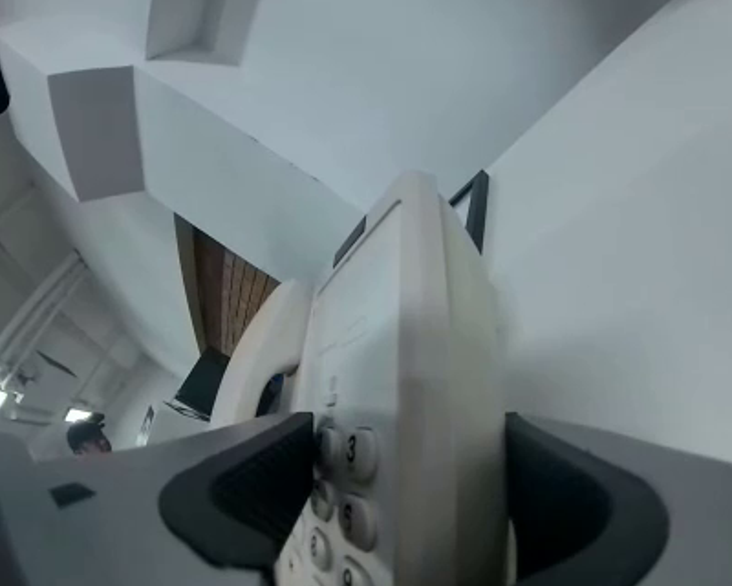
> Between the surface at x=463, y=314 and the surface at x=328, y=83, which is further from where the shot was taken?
the surface at x=328, y=83
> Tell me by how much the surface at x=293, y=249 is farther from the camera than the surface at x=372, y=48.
about 21.5 cm
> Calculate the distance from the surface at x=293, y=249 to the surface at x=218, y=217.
about 21.3 cm
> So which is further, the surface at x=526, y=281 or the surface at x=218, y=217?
the surface at x=218, y=217
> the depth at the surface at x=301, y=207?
about 52.8 cm
